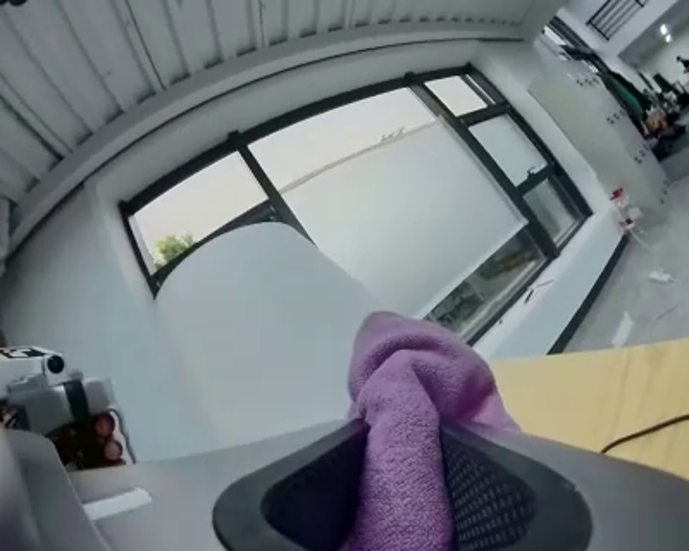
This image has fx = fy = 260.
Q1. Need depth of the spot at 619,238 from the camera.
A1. 1579 millimeters

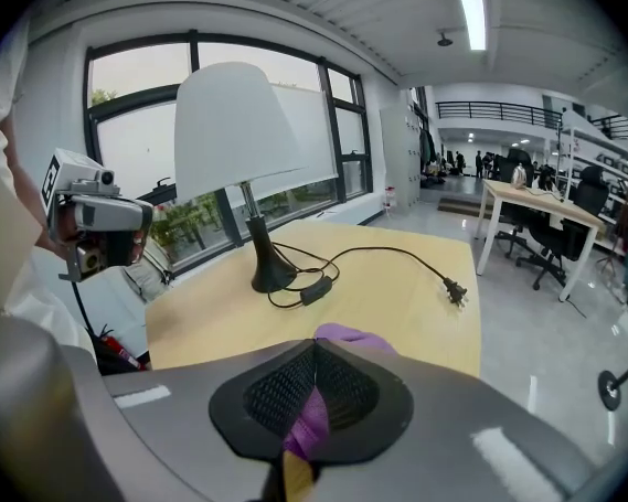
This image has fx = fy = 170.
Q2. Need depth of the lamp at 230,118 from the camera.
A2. 153 millimeters

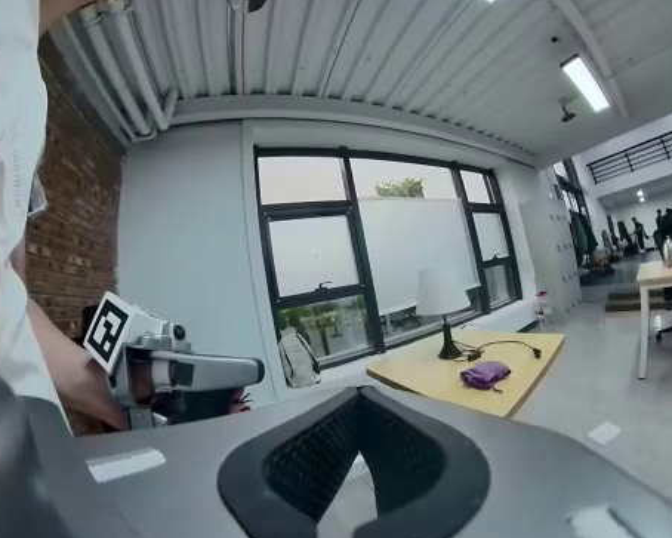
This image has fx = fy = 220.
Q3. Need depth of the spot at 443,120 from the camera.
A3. 2321 millimeters

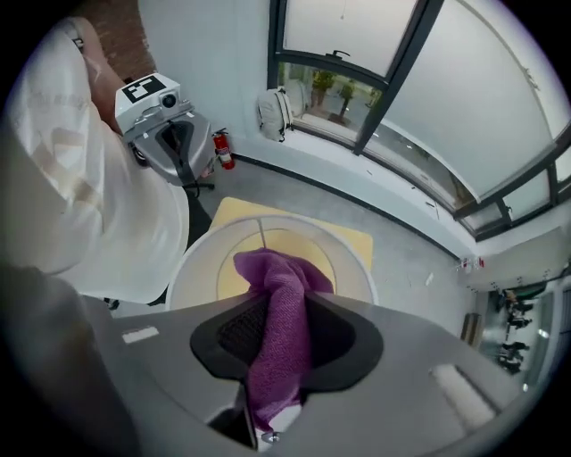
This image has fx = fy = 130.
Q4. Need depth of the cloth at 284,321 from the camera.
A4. 79 millimeters

